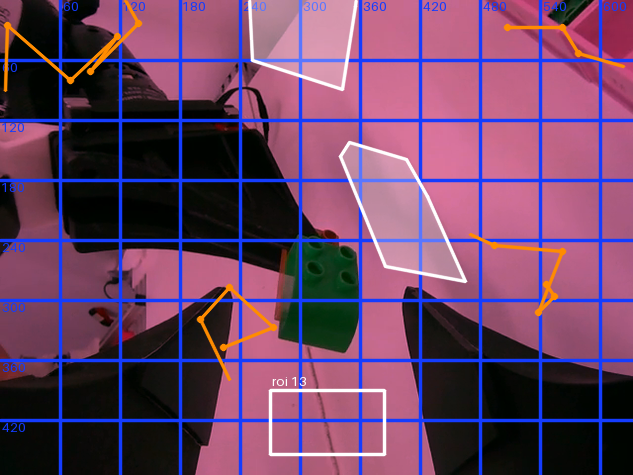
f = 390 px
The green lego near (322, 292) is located 1.9 centimeters from the end effector's fingertips.
